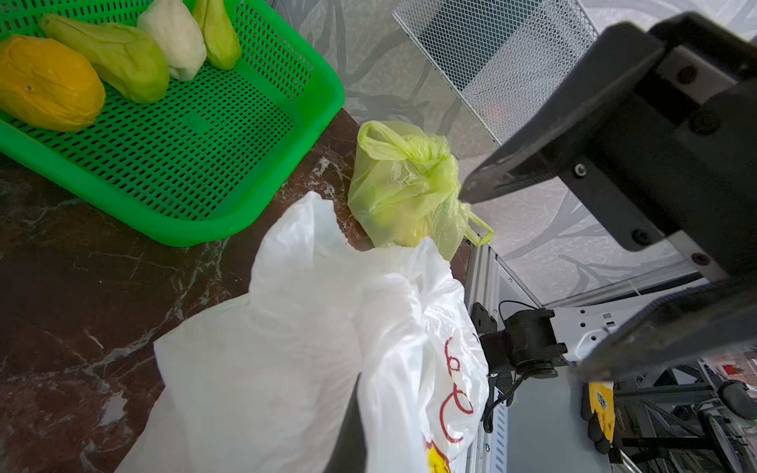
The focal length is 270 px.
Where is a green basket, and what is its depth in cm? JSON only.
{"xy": [185, 163], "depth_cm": 31.8}
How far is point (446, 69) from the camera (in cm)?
44.9
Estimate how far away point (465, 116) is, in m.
0.581
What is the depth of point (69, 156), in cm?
25.8
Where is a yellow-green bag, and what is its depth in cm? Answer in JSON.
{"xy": [403, 202], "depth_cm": 41.7}
